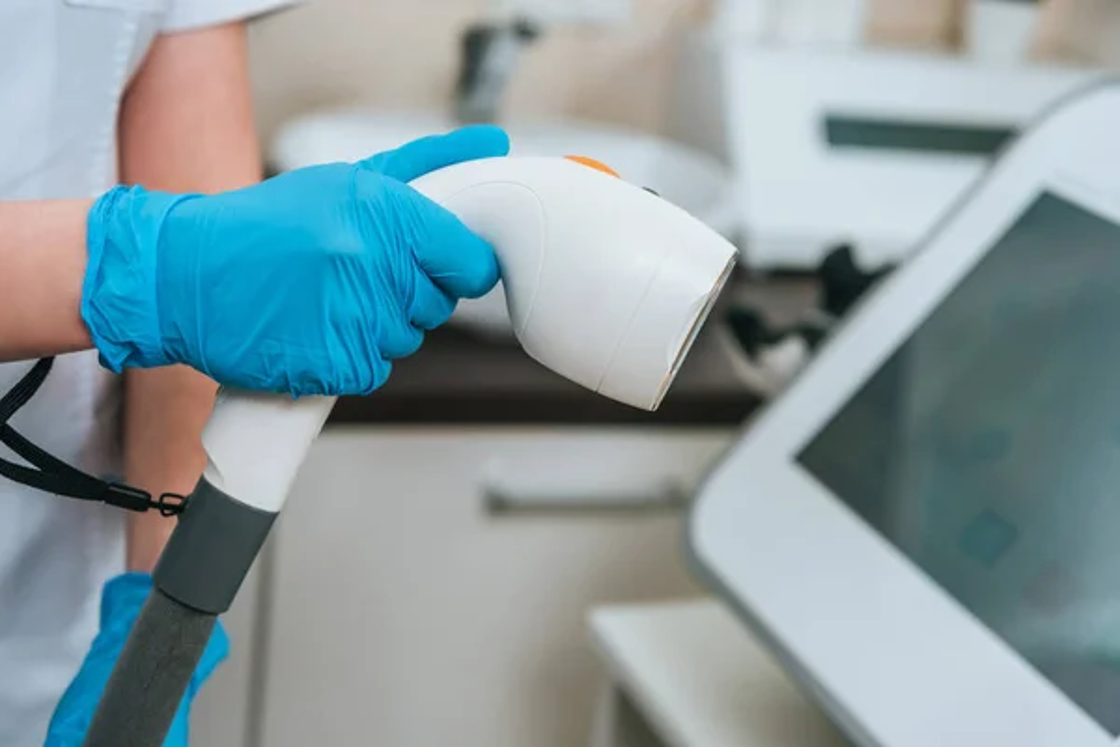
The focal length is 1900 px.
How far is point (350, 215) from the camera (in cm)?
100.8
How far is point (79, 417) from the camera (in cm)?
124.0
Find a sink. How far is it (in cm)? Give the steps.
Position in the image: (527, 139)
Opposite edges: (273, 142), (732, 191)
Apparent size = sqrt((732 - 273)^2 + (191 - 142)^2) = 462 px
Physical size: about 43.8 cm
Distance from the camera = focal length * physical size / apparent size = 1900 * 43.8 / 462 = 180.1 cm
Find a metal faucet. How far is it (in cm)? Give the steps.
Position in the image: (488, 68)
Opposite edges: (463, 122), (510, 21)
Apparent size = sqrt((510 - 463)^2 + (122 - 21)^2) = 111 px
Physical size: about 10.6 cm
Distance from the camera = focal length * physical size / apparent size = 1900 * 10.6 / 111 = 181.4 cm
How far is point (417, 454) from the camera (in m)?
1.584
